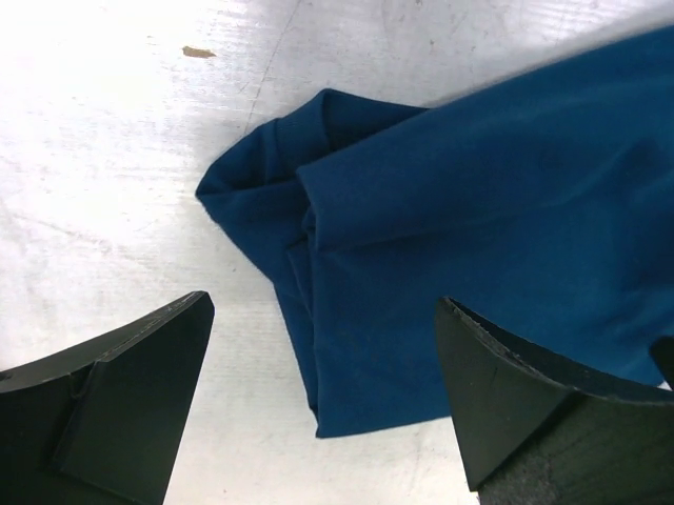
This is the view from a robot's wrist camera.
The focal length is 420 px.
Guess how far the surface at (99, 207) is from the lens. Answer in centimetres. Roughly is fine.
roughly 19 centimetres
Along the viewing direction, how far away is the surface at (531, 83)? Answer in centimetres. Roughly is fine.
roughly 17 centimetres
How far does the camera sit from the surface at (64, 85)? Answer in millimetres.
roughly 167 millimetres
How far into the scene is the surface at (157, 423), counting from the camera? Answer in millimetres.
roughly 107 millimetres
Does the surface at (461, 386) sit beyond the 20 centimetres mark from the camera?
no
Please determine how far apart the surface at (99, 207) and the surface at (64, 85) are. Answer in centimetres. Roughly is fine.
roughly 5 centimetres
